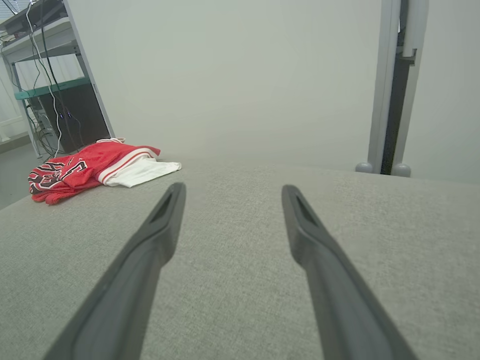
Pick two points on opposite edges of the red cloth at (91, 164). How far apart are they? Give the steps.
True size ≈ 19.3 cm
Opposite edges: (29, 191), (134, 146)
Size in pixels = √((134 - 29)² + (191 - 146)²) = 114 px
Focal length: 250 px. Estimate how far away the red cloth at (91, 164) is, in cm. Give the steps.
Distance from the camera = focal length × true size / size in pixels = 250 × 19.3 / 114 = 42.3 cm
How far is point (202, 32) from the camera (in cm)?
67.4
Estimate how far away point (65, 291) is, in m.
0.23
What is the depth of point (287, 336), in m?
0.16
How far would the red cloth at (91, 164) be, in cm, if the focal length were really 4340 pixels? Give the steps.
Distance from the camera = focal length × true size / size in pixels = 4340 × 19.3 / 114 = 734.8 cm
